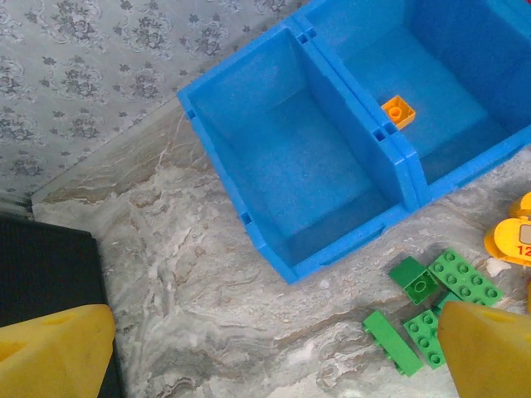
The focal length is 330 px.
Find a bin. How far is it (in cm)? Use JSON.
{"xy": [282, 166], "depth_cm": 42.6}
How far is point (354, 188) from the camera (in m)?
0.39
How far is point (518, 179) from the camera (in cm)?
34.9
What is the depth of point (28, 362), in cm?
6.3
